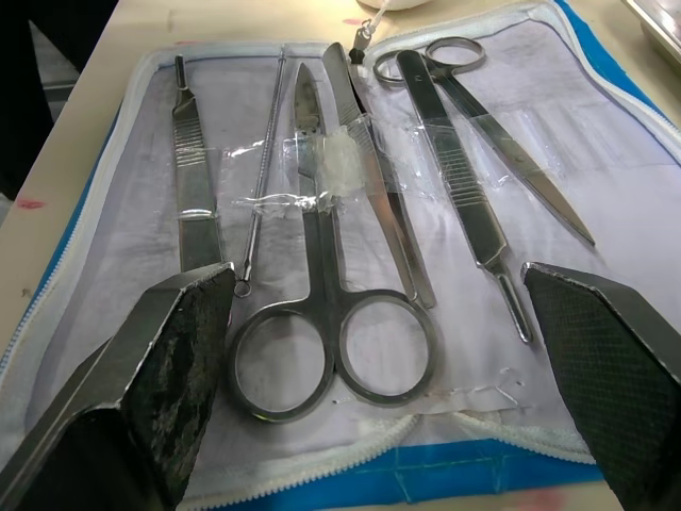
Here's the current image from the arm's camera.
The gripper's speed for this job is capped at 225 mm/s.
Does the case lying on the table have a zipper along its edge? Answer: Yes, it does.
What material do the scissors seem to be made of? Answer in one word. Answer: Metal
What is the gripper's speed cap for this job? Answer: The gripper's speed is capped at 225 mm/s.
distance from the instruments at (329, 267) to the point at (596, 122) (inches)? Number only. Answer: 3.9
So how far away from us is the point at (596, 122) in this picture (inches)? Number only. Answer: 5.2
Which is more close to camera, the point at (139, 23) or the instruments at (329, 267)? Answer: instruments at (329, 267)
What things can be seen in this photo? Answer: Two pairs of scissors, two scalpel handles, tweezers and a thin rod lie in an open zippered case on a table, with two dark gripper jaws in front.
